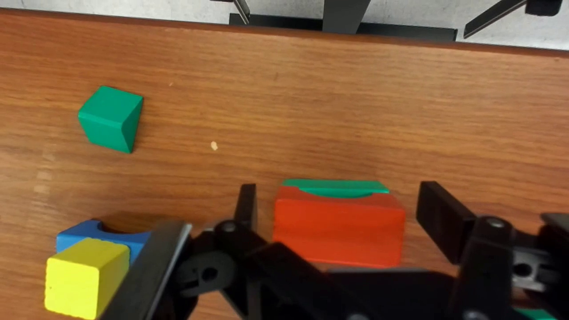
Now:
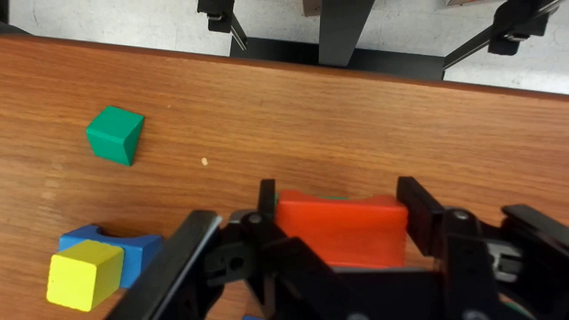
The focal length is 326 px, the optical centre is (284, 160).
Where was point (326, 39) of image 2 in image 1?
[330, 12]
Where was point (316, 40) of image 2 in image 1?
[319, 14]
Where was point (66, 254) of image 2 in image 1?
[64, 257]
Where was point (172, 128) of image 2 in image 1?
[176, 109]
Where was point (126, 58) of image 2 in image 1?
[119, 30]
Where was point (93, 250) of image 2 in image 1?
[94, 250]
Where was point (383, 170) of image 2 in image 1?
[418, 149]
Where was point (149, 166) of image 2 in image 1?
[151, 152]
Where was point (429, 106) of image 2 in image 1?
[470, 73]
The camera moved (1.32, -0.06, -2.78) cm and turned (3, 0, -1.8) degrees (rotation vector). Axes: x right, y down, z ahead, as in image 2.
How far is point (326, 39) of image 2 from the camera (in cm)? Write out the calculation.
Same point in image 1: (330, 12)
Lens distortion: small
Corrected for the turn = (330, 12) rotated by (-3, 0, 1.8) degrees = (333, 34)
Parallax in x = 333 − 326 = 7 px, too small to triangulate
Depth by eye ≈ 70.4 cm
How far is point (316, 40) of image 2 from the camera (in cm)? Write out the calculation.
Same point in image 1: (319, 14)
Lens distortion: small
Corrected for the turn = (319, 14) rotated by (-3, 0, 1.8) degrees = (322, 35)
Parallax in x = 322 − 316 = 6 px, too small to triangulate
Depth by eye ≈ 97.8 cm
